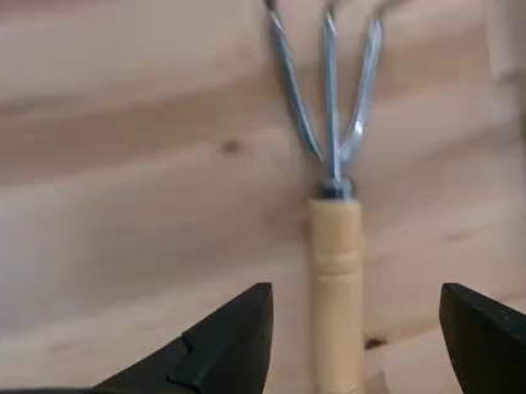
Which horizontal and vertical shift centers the end effector on the little rake at column 333, row 190, in cm?
left 0.8 cm, then up 1.8 cm
Is the gripper going to be short of the little rake at column 333, row 190 even after moving 6 cm in the direction it points?
A: Yes
B: No
B
